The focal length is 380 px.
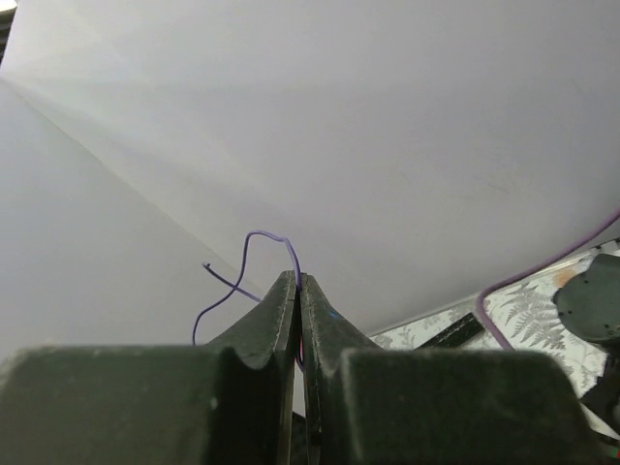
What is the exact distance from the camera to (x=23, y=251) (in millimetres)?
638

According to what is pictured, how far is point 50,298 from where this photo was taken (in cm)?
63.8

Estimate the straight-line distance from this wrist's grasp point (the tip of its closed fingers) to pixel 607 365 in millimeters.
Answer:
315

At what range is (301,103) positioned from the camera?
24.81 inches

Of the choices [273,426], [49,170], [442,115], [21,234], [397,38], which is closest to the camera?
[273,426]

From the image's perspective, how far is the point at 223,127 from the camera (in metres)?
0.690

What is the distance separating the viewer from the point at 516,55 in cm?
52.0

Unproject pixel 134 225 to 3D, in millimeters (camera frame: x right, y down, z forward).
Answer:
(-356, -23, 802)

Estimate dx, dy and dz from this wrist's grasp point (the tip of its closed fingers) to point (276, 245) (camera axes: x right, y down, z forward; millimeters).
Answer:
(-57, 4, 713)

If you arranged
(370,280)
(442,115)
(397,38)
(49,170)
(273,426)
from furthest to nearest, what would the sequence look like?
1. (370,280)
2. (49,170)
3. (442,115)
4. (397,38)
5. (273,426)

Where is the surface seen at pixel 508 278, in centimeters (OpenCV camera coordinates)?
(42.0, 8.7, 77.0)

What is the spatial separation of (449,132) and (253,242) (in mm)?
473

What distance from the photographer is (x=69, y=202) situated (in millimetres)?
723

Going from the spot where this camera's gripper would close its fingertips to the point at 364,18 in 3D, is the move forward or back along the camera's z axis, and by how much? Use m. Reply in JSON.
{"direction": "forward", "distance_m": 0.381}

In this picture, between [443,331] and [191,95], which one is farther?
[443,331]

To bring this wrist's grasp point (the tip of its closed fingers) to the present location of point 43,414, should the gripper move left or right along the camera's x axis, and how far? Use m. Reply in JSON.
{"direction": "left", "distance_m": 0.020}

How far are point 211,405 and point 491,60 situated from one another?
2.060ft

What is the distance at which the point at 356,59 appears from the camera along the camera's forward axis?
568 mm

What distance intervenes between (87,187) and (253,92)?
40.0 centimetres

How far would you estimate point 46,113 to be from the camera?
0.756 metres

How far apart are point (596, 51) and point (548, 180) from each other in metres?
0.200

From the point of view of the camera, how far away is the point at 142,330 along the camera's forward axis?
72.4cm

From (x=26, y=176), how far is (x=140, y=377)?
32.49 inches

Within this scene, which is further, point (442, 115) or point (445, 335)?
point (445, 335)

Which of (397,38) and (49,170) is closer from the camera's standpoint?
(397,38)

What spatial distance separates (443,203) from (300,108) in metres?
0.310

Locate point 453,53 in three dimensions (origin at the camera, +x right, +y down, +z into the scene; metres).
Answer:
(0.215, -0.259, 0.535)
